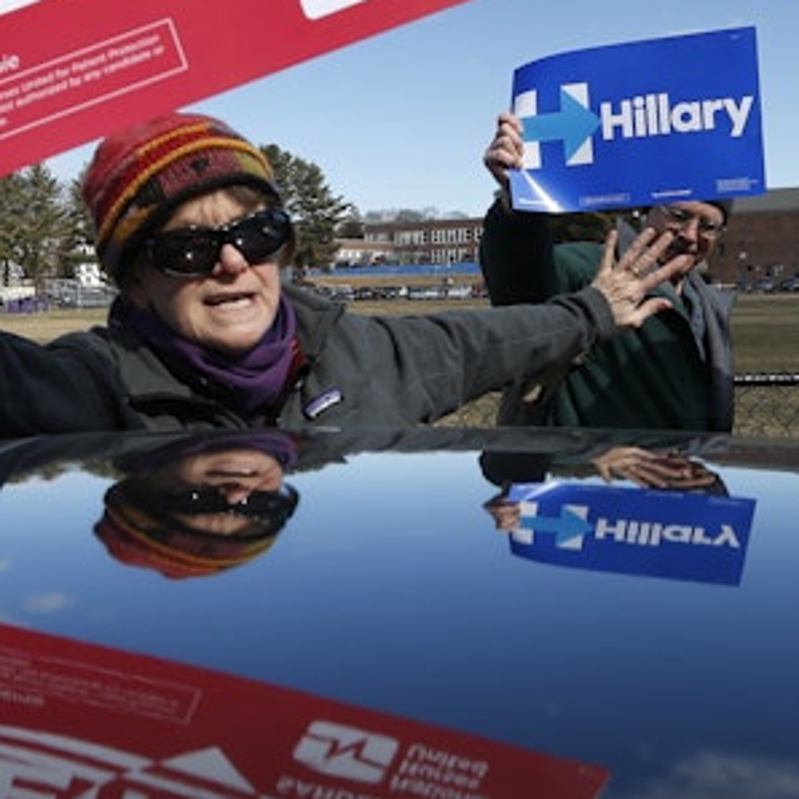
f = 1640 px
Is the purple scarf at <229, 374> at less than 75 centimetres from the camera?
Nope.
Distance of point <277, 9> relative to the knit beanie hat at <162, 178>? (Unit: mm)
445 millimetres.
